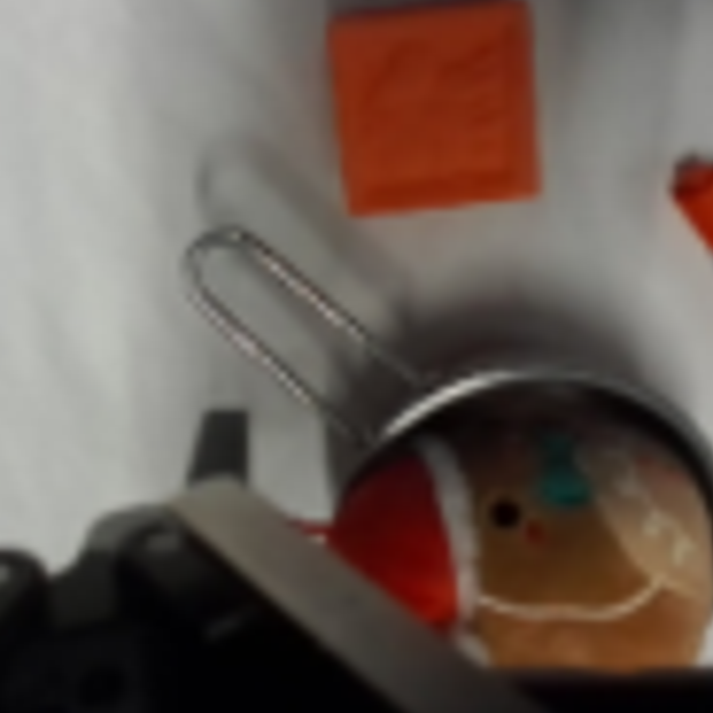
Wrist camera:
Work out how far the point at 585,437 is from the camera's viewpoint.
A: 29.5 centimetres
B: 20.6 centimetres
A: 29.5 centimetres
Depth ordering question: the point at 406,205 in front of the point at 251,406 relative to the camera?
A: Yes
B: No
A: Yes
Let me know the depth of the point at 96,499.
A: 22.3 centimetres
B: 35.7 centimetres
B: 35.7 centimetres
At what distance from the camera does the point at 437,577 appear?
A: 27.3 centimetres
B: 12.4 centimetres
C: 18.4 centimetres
A: 27.3 centimetres
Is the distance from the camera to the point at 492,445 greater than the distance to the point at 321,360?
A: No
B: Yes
A: No
